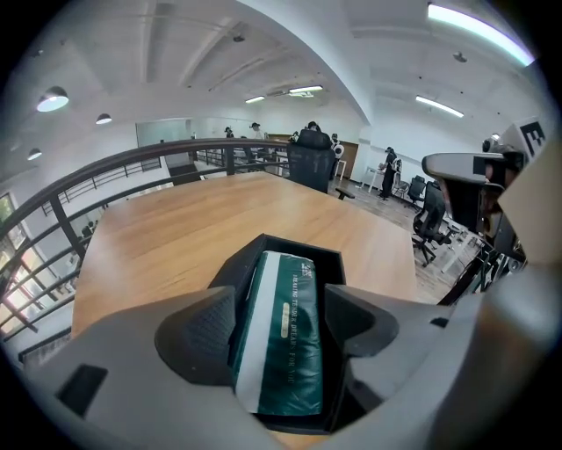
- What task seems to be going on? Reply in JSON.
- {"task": "using a gripper to pick up or place a green and white packet at a black box"}
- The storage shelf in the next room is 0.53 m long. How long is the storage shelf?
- The storage shelf is 0.53 m long.
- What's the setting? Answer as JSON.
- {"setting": "large indoor office or workshop space"}
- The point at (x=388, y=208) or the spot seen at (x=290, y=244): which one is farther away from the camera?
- the point at (x=388, y=208)
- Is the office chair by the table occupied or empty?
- The office chair by the table looks empty.
